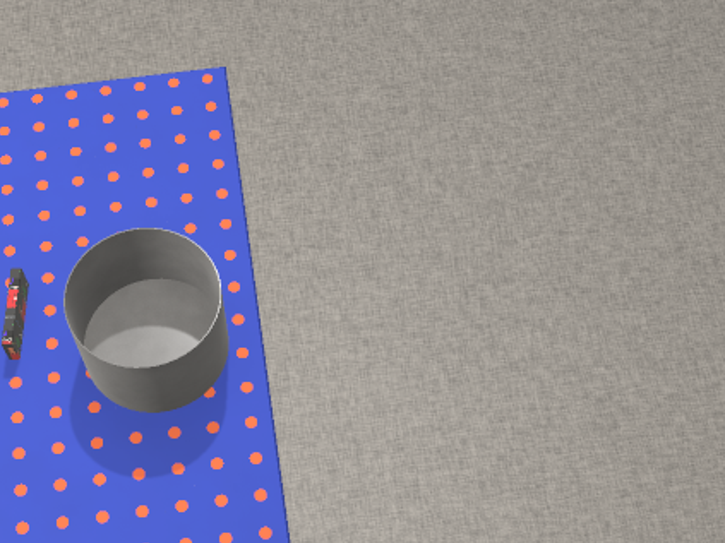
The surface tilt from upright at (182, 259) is 0 degrees.
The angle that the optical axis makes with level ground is 62 degrees.
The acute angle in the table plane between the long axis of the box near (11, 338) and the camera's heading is 3 degrees.
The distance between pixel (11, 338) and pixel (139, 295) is 4.7 inches.
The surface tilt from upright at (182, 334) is 90 degrees.
